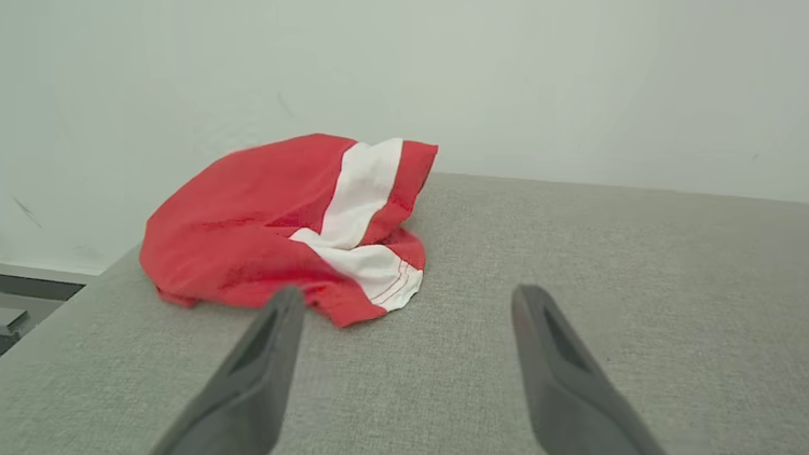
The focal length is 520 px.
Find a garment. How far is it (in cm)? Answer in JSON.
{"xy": [273, 237], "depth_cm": 29.7}
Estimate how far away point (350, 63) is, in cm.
62.8
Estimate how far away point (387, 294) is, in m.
0.311
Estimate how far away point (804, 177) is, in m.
0.606
